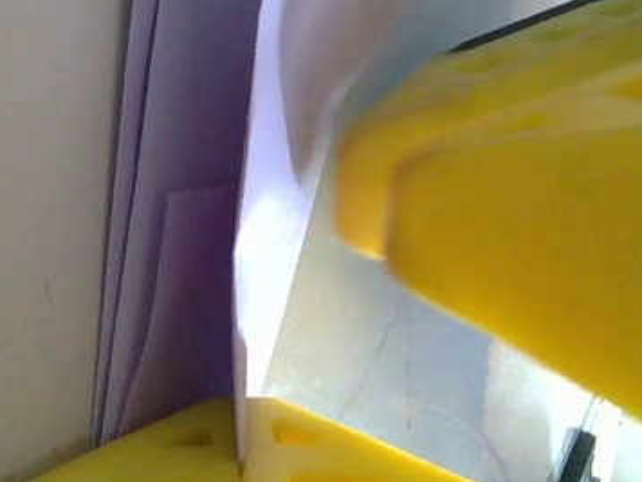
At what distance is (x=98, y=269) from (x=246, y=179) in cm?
2.1

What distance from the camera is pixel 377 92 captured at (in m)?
0.128

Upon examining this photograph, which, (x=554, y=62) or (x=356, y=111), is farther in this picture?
(x=356, y=111)

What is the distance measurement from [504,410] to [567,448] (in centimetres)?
20.2

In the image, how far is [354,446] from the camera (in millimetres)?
79

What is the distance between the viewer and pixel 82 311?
0.075 metres

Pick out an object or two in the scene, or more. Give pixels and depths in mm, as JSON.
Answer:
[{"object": "pale lilac paper", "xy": [229, 11], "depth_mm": 86}]

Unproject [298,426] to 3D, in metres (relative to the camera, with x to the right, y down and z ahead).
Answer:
(-0.003, 0.021, 0.084)

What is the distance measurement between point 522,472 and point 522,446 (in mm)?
18

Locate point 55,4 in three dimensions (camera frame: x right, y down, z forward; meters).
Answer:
(-0.025, -0.022, 0.063)

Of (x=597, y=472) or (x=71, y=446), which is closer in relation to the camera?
(x=71, y=446)

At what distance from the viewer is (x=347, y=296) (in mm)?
134

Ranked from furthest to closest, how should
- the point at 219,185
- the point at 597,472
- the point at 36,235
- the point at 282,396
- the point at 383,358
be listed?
1. the point at 597,472
2. the point at 383,358
3. the point at 282,396
4. the point at 219,185
5. the point at 36,235

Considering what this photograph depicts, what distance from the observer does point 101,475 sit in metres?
0.071

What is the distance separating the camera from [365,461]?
76 mm

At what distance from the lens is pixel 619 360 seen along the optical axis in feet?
0.233

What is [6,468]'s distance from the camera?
70 mm
